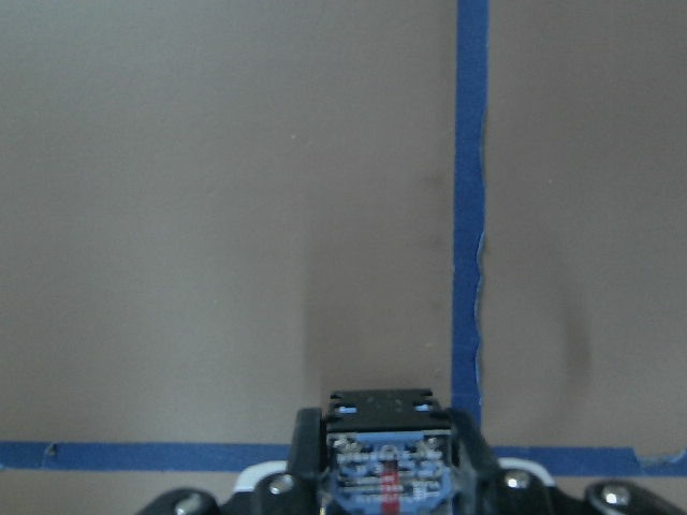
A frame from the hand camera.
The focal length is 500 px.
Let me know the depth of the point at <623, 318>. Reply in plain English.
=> Depth: 6.2 inches.
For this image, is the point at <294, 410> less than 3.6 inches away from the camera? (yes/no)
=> No
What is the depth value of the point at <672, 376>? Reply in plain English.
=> Looks like 6.2 inches.
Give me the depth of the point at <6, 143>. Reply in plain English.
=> 6.5 inches or so.
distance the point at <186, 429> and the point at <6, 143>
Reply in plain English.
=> Roughly 4.4 inches in a straight line.
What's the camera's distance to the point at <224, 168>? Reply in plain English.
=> Close to 6.4 inches.
